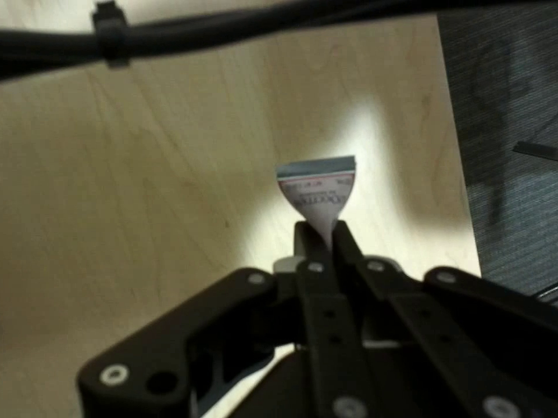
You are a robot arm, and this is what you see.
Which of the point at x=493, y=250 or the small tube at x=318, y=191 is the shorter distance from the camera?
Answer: The small tube at x=318, y=191
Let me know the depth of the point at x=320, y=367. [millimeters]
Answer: 79 mm
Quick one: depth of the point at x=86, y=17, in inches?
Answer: 10 in
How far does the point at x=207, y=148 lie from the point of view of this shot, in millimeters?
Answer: 289 mm
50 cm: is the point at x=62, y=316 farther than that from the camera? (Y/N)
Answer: N
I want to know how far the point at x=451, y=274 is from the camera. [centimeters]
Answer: 13 cm
